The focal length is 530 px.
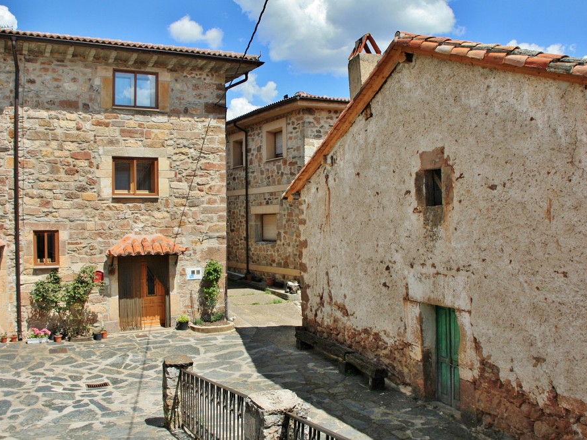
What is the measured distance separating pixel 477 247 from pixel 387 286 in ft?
6.82

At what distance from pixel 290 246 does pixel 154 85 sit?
6956 mm

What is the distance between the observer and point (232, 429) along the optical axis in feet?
17.9

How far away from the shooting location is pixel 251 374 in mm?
9098

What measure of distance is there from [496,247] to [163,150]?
880 centimetres

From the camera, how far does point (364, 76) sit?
10120 millimetres

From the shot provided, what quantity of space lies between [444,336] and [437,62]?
372 centimetres

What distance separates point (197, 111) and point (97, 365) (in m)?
6.35

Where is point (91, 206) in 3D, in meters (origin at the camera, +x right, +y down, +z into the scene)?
(-4.61, -0.31, 12.15)

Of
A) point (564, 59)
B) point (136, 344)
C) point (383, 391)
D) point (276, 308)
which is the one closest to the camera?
point (564, 59)

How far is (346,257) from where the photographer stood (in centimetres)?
920

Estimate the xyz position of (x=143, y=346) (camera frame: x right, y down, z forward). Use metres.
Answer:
(-3.18, 2.67, 11.24)

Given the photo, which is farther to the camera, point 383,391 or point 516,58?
point 383,391

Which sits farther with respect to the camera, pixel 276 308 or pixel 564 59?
pixel 276 308

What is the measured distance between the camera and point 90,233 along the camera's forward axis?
39.8 feet

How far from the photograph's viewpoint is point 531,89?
560 centimetres

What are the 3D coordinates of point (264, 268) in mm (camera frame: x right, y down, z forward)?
(-1024, 1715, 18706)

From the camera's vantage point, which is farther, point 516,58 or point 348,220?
point 348,220

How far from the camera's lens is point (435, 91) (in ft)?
23.0

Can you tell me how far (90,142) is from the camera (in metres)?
12.2

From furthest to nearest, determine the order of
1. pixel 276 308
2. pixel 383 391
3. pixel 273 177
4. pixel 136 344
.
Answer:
pixel 273 177
pixel 276 308
pixel 136 344
pixel 383 391

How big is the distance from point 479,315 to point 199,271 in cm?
806

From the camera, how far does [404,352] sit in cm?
776
